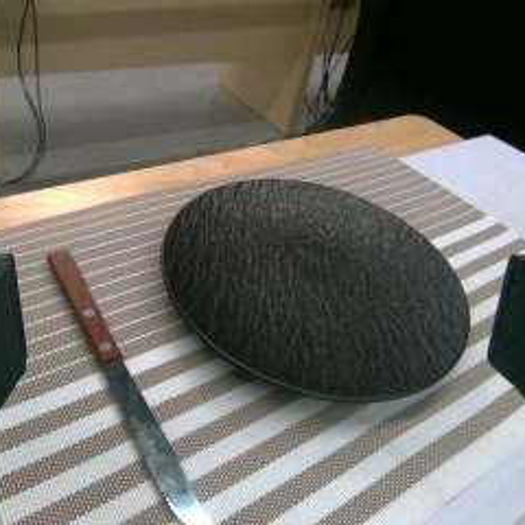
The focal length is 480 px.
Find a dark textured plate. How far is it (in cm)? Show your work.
Pixel: (316, 285)
Edges: (166, 229), (463, 348)
Apparent size = √((463 − 166)² + (348 − 229)²) = 320 px
True size ≈ 20.2 cm
Depth = focal length × true size ÷ apparent size = 480 × 20.2 ÷ 320 = 30.3 cm
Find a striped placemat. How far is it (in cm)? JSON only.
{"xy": [355, 438], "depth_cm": 25.7}
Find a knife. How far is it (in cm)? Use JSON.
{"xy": [121, 383], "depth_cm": 26.0}
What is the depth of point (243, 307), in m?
0.304
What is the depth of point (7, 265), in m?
0.086
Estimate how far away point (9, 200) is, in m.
0.400
